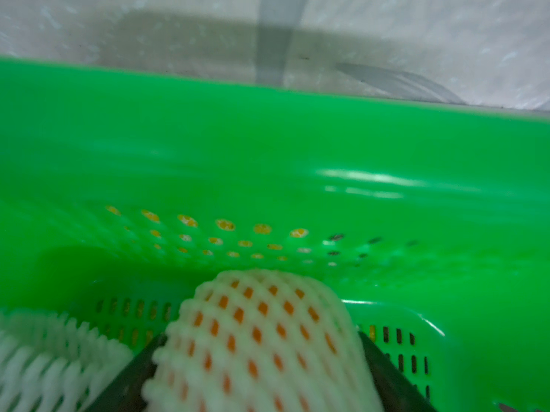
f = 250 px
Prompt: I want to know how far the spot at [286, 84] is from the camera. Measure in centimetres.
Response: 16.5 centimetres

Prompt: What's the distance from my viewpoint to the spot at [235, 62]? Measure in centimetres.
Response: 15.1 centimetres

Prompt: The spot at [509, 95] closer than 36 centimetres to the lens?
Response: yes

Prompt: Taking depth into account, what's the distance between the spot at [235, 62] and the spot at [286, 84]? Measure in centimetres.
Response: 3.6 centimetres

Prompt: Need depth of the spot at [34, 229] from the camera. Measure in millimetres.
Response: 71 millimetres

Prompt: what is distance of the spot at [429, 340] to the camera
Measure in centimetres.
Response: 12.4 centimetres

